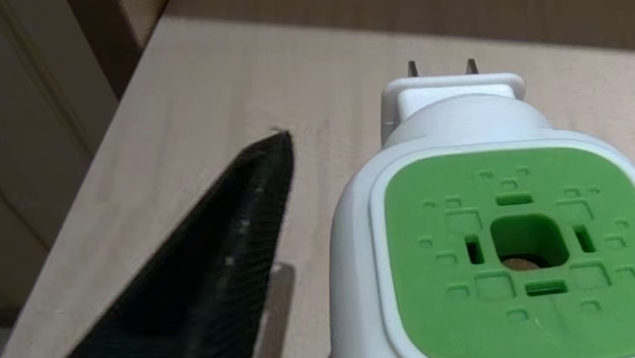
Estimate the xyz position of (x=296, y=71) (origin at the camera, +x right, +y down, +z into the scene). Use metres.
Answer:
(-0.006, -0.037, 0.215)

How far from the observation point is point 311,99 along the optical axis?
207 mm

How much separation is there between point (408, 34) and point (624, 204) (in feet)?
0.52

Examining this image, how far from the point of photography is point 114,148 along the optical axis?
20.1cm

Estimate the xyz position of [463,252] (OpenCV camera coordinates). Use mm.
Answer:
(17, 9, 73)

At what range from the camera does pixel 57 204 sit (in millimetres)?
731

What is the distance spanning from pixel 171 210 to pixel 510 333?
135 mm

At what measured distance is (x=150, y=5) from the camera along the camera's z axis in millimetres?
231

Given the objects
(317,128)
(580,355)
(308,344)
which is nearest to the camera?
(580,355)

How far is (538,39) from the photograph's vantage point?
21.5 cm

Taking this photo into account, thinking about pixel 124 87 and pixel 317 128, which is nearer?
pixel 317 128

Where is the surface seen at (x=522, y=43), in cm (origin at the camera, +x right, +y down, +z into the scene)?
(7.4, -4.9, 21.5)

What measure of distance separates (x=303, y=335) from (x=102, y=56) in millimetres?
131

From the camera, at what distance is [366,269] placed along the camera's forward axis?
0.07m

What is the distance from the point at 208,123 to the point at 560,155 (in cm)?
14.0

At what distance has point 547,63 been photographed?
0.684 feet

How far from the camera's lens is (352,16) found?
0.23 metres

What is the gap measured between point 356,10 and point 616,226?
6.92 inches

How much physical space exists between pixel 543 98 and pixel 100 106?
1.516 feet

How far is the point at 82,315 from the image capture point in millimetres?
168

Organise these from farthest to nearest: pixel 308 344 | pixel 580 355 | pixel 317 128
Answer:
pixel 317 128, pixel 308 344, pixel 580 355

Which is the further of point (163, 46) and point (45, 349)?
point (163, 46)
